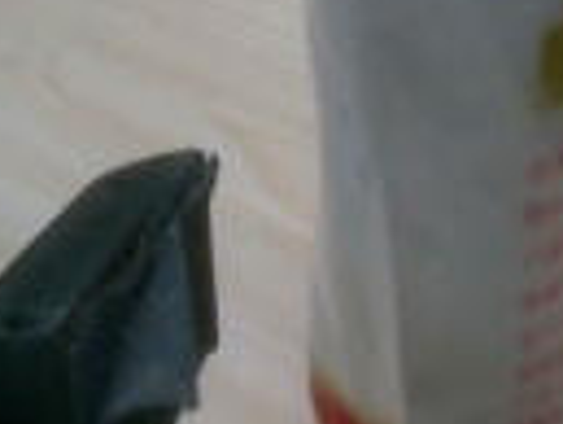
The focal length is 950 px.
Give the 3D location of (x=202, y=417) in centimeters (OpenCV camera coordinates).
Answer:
(-1.5, 4.2, 20.4)

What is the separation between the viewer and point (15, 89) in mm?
304

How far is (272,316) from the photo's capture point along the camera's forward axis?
0.223m

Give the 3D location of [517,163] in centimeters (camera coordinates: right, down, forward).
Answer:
(2.3, -0.5, 9.0)

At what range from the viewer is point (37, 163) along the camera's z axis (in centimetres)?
27.4

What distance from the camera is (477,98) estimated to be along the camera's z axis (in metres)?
0.078

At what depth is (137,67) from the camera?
30.7cm

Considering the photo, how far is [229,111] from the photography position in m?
0.285

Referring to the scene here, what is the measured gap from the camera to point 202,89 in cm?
29.6

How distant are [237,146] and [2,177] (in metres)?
0.063

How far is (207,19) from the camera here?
328mm
